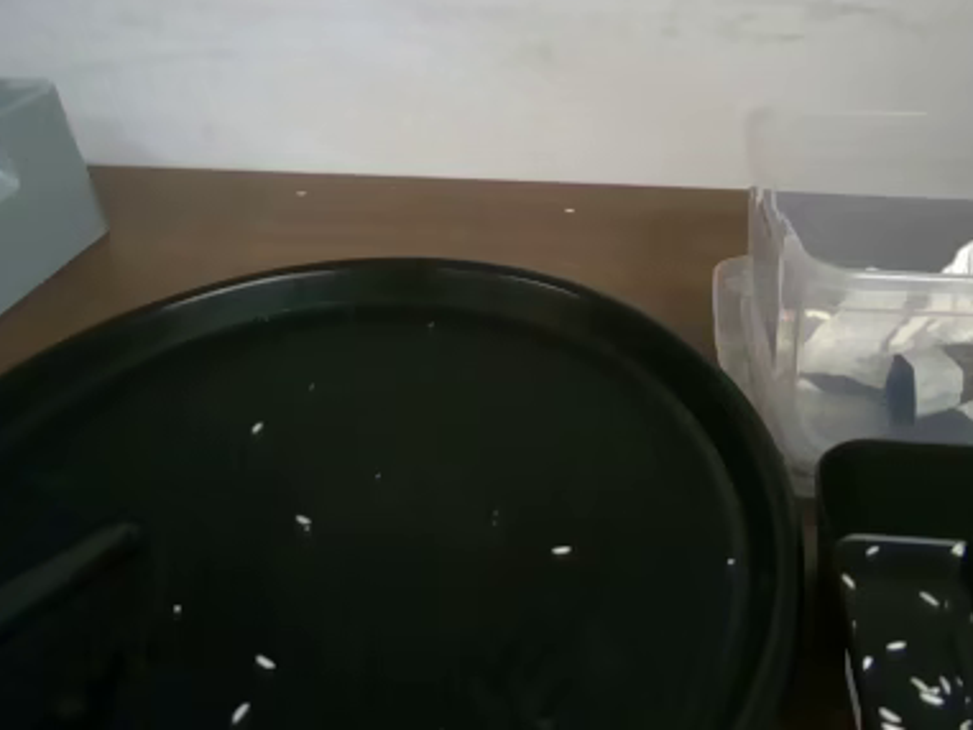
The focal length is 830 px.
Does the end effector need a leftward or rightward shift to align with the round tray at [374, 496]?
left
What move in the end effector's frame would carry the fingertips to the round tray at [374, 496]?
left by 7.4 cm, down by 15.4 cm and forward by 19.7 cm
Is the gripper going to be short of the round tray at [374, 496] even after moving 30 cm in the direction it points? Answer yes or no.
no
